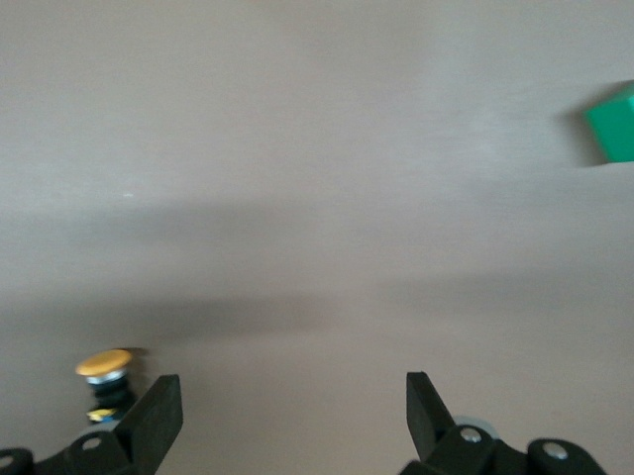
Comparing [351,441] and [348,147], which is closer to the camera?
[348,147]

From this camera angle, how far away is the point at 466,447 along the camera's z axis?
98mm

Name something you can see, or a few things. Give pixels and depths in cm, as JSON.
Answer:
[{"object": "button", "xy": [107, 380], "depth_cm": 31.5}]

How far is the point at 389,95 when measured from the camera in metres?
0.30

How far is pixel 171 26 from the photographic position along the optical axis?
29.7 cm

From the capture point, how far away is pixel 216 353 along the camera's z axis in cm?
34.0

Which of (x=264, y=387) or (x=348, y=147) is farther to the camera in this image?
(x=264, y=387)

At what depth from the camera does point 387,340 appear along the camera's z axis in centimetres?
33.7

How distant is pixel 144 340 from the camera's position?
33.7cm

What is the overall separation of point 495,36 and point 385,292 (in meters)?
0.22

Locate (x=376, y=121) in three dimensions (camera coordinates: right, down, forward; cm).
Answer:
(4.6, -9.5, 30.9)

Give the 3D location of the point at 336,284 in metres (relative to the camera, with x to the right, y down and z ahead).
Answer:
(0.015, 0.039, 0.330)

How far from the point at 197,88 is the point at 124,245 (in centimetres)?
14.5

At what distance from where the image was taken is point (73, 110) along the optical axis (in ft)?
1.01

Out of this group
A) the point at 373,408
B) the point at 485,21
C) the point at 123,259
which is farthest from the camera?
the point at 373,408

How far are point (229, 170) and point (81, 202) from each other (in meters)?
0.13

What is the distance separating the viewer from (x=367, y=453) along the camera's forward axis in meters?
0.35

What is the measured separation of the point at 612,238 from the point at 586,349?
0.10m
